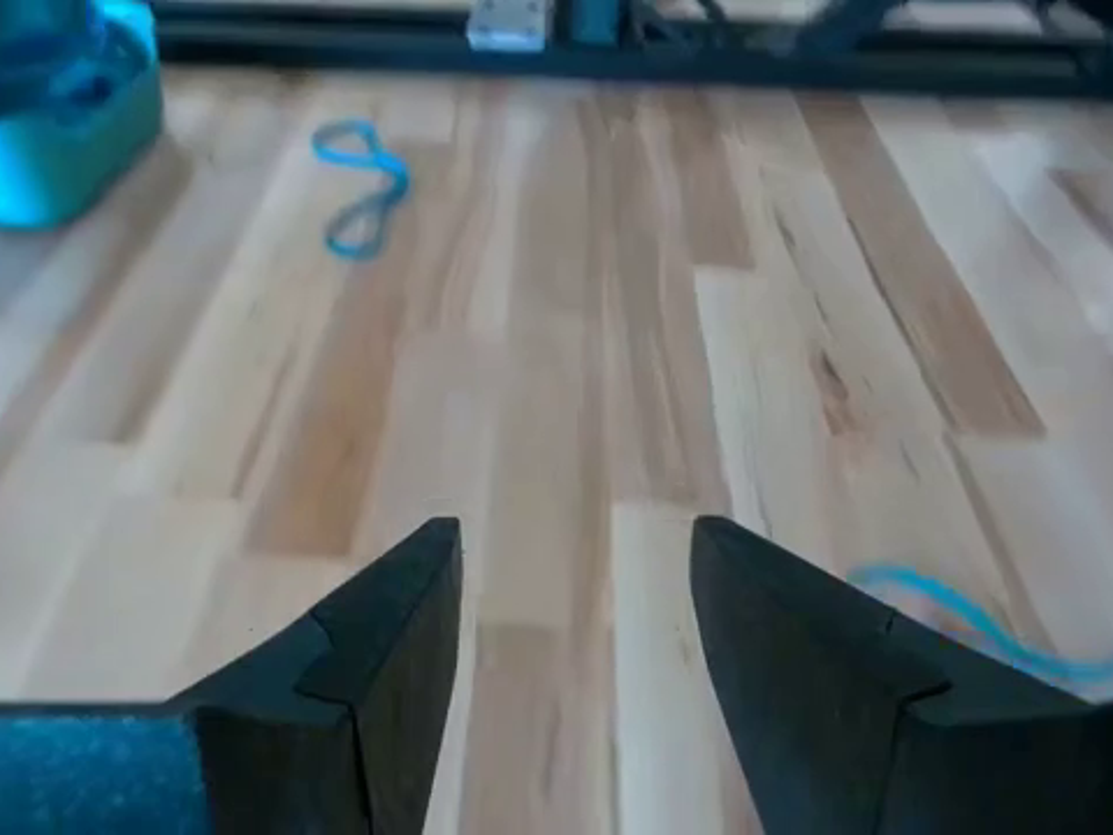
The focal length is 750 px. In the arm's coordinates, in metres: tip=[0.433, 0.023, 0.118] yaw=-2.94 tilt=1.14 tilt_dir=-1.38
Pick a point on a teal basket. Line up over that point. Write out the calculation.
Teal basket: pixel (19, 170)
Spot straight below the gripper: (556, 832)
Gap right in the image ≈ -0.238 m
Gap up in the image ≈ 0.260 m
Image right, in the arm's axes = (cos(yaw), sin(yaw)) = (cos(-2.94), sin(-2.94)) = (-0.980, -0.200)
Image up, in the arm's axes = (-sin(yaw), cos(yaw)) = (0.200, -0.980)
Move = gap right × image right + gap up × image up = -0.238 × (-0.980, -0.200) + 0.260 × (0.200, -0.980) = (0.285, -0.207) m
New position = tip + move = (0.433, 0.023) + (0.285, -0.207) = (0.718, -0.184) m
Length of the move = √(0.285² + (-0.207)²) = 0.352 m
Lined up before moving (within 0.02 m)? 0.352 ≥ 0.02, so no
